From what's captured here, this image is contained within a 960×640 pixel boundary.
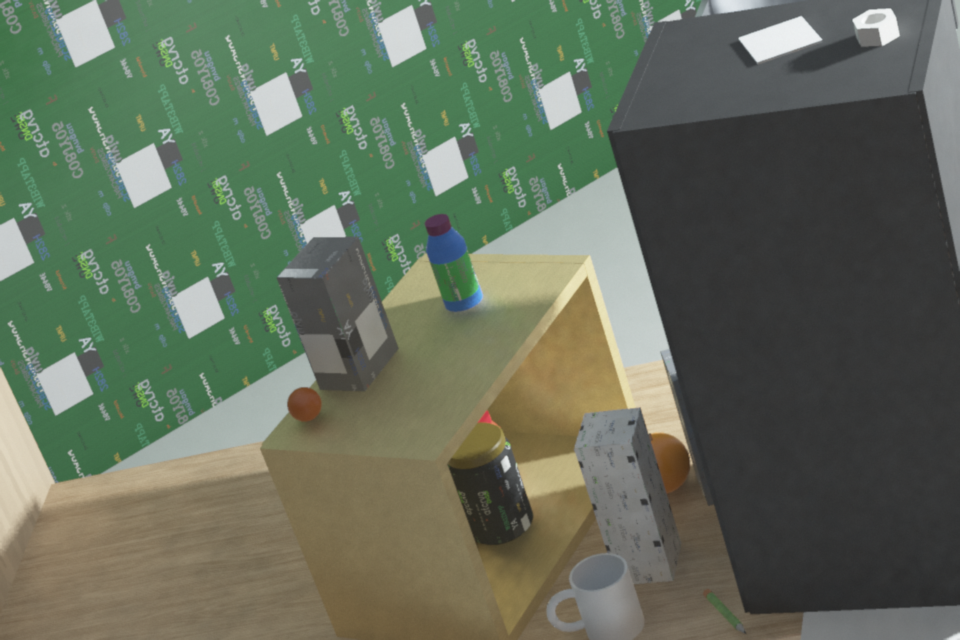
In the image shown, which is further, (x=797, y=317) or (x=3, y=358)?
(x=3, y=358)

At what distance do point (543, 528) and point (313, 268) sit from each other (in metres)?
0.454

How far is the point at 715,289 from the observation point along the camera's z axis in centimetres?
223.2

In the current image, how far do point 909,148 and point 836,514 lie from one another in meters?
0.460

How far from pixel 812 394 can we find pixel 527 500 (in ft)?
1.721

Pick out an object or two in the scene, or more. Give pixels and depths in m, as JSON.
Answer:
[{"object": "box", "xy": [628, 493], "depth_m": 2.499}, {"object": "ball", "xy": [304, 404], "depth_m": 2.506}]

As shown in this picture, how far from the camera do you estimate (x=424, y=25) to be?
4783 mm

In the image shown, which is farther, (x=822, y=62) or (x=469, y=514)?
(x=469, y=514)

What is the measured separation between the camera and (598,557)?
2505mm

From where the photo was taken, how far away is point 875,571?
238.4 cm

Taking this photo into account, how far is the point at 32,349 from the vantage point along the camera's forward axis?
4.499m

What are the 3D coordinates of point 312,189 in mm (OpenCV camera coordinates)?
(-362, -282, 4750)

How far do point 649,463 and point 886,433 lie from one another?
336 millimetres

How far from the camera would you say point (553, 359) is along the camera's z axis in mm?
2777

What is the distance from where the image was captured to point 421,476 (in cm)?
241.1

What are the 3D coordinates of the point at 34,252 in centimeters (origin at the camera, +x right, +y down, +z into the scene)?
(-90.1, -13.6, 443.8)

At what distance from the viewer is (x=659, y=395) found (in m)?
2.895

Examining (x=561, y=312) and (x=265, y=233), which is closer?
(x=561, y=312)
